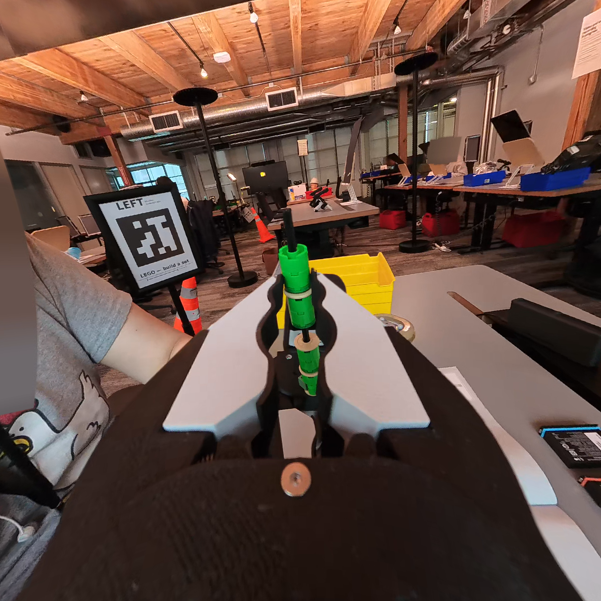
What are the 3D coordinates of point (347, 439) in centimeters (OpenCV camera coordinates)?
(1.3, 4.0, 7.4)

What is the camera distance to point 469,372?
1.299 feet

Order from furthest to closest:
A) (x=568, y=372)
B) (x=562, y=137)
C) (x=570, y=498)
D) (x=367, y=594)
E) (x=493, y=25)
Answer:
(x=562, y=137) > (x=493, y=25) > (x=568, y=372) > (x=570, y=498) > (x=367, y=594)

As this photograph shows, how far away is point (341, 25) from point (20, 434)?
6733mm

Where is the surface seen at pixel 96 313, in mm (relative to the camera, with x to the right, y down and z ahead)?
(-273, 18, 343)

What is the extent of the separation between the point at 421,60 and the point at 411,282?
302.9 centimetres

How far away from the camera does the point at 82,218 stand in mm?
4120

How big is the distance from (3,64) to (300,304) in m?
6.85

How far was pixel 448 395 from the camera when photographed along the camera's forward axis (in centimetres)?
7.1

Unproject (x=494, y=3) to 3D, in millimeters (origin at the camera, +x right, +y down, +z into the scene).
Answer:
(2613, -4005, 3471)

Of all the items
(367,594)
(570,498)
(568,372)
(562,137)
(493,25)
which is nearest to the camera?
(367,594)

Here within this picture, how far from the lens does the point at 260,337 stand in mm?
93

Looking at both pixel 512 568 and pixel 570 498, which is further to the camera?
pixel 570 498

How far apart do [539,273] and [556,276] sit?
11.2cm

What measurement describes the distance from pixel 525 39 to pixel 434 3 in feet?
6.44

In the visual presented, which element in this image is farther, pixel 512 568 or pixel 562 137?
pixel 562 137

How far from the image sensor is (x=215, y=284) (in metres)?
3.33

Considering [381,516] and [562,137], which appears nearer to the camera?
[381,516]

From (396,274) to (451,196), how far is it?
3.953ft

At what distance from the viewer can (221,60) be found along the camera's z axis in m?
4.24

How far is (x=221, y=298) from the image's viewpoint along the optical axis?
9.343 ft

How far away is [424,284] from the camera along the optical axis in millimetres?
711

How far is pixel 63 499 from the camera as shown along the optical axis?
29.8 cm
